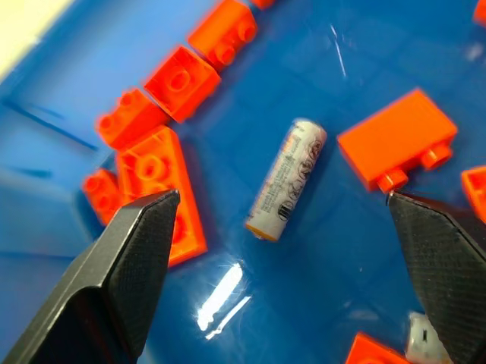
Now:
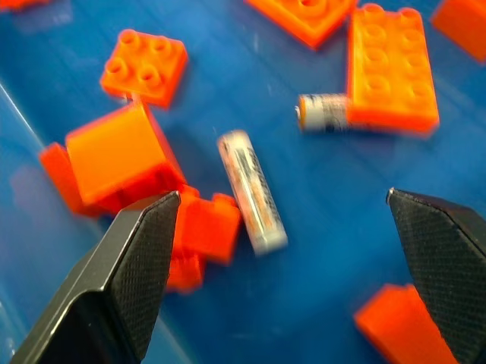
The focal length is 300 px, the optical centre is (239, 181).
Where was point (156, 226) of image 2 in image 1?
on the gripper
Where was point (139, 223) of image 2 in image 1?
on the gripper
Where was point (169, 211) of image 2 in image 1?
on the gripper
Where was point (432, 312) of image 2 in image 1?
on the gripper
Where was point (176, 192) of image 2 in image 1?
on the gripper
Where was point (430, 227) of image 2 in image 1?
on the gripper
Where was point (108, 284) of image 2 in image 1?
on the gripper
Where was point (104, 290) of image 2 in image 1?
on the gripper
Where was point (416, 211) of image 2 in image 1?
on the gripper
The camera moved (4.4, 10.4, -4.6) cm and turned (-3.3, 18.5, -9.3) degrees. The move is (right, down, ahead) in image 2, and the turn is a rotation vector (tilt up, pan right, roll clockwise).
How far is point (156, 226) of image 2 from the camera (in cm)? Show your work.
Same point in image 1: it moves with the camera, so can't triangulate
Depth ≈ 8.1 cm
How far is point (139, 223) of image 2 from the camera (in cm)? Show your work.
Same point in image 1: it moves with the camera, so can't triangulate
Depth ≈ 7.3 cm
